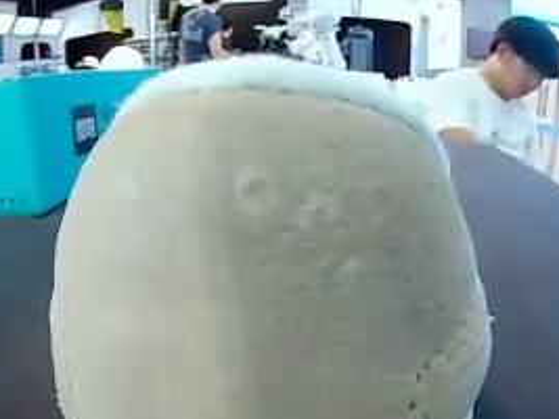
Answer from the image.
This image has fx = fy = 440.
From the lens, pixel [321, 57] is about 351.2 centimetres away.
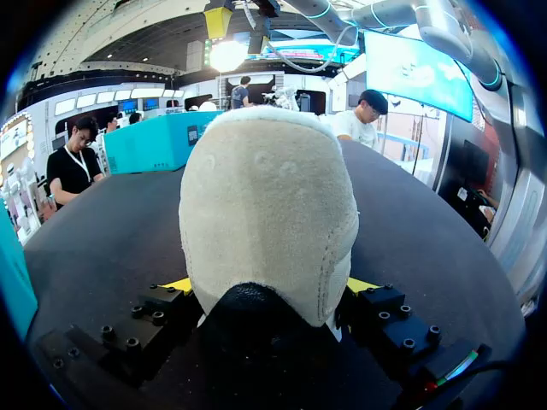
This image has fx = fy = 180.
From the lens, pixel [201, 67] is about 474.2 centimetres away.
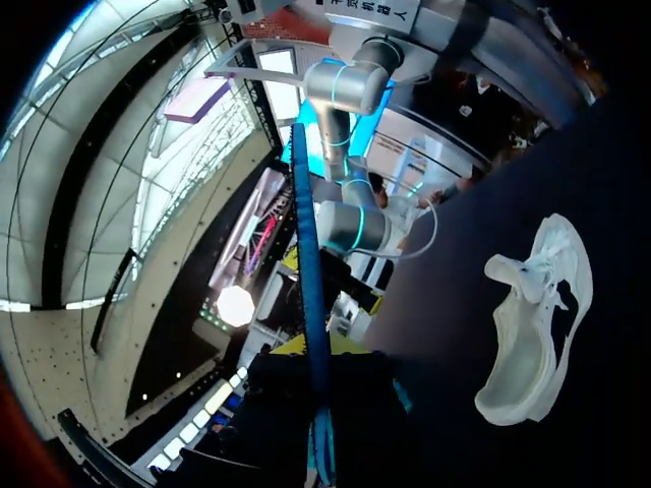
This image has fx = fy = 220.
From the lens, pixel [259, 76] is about 166.6 centimetres away.
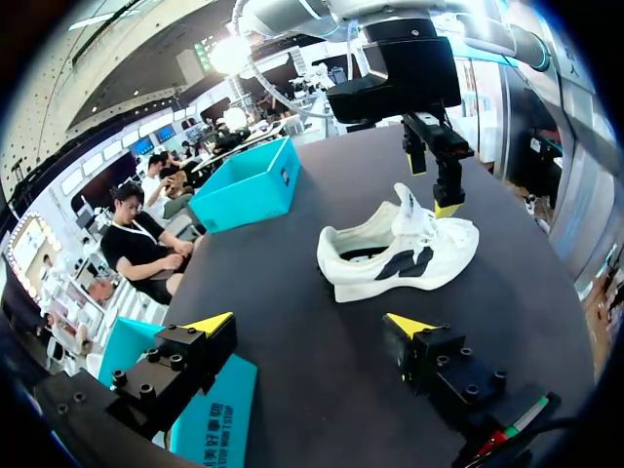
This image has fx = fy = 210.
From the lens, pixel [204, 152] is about 236.8 centimetres away.
